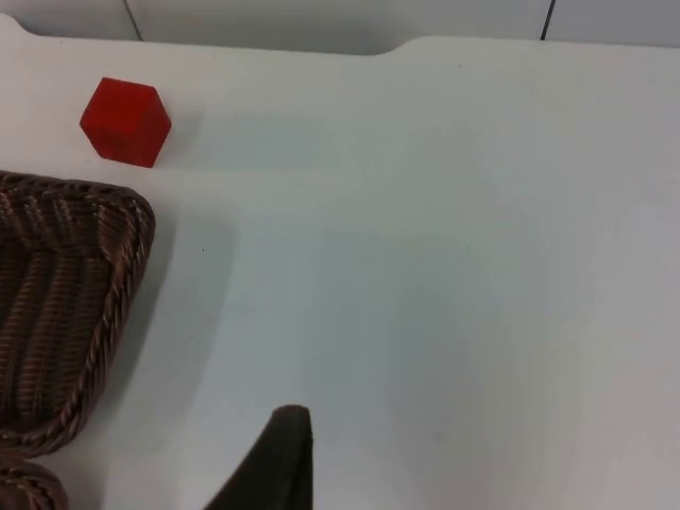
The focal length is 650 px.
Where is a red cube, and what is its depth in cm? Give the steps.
Position in the image: (125, 124)
Opposite edges: (84, 112), (168, 131)
Span in pixels = sqrt((168 - 84)^2 + (131 - 112)^2) = 86 px
Physical span ≈ 6.9 cm
Distance = focal length * physical span / span in pixels = 650 * 6.9 / 86 = 52.2 cm
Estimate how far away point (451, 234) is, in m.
0.517
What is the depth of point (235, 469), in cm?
44.5
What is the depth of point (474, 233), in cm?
51.6
